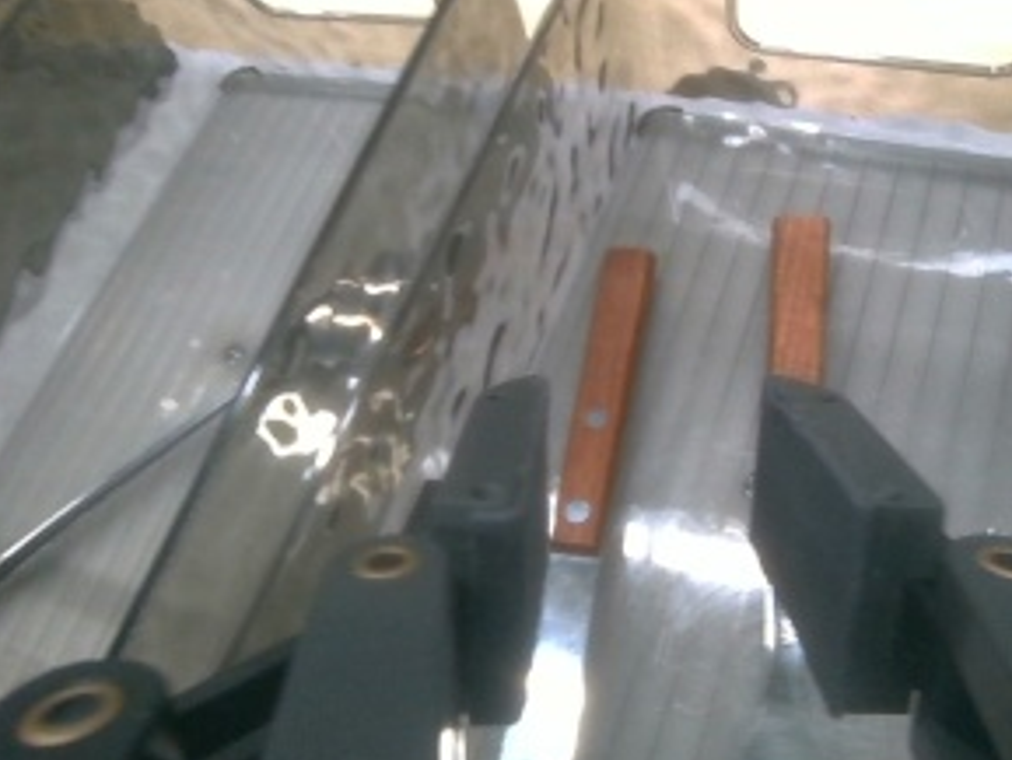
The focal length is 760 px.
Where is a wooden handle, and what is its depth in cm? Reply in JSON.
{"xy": [625, 295], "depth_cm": 22.5}
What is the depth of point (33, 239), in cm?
26.2
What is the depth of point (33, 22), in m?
0.25
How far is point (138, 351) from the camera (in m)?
0.27
